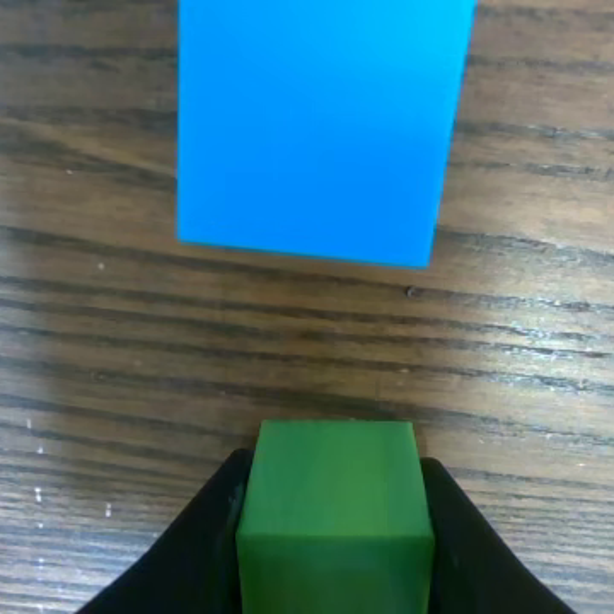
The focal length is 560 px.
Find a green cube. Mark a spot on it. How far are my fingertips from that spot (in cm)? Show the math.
Where the fingertips would meet: at (333, 484), depth ≈ 9.9 cm
Green cube: at (336, 531), depth ≈ 7.4 cm
Forward = object depth - fingertip depth = 7.4 - 9.9 = -2.5 cm
Right of the fingertips ≈ 0.0 cm
Down from the fingertips ≈ -0.2 cm
Total distance = √(forward² + right² + down²) = √((-2.5)² + 0.0² + (-0.2)²) = 2.5 cm
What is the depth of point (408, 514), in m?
0.077
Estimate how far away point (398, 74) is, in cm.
5.1
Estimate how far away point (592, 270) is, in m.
0.085
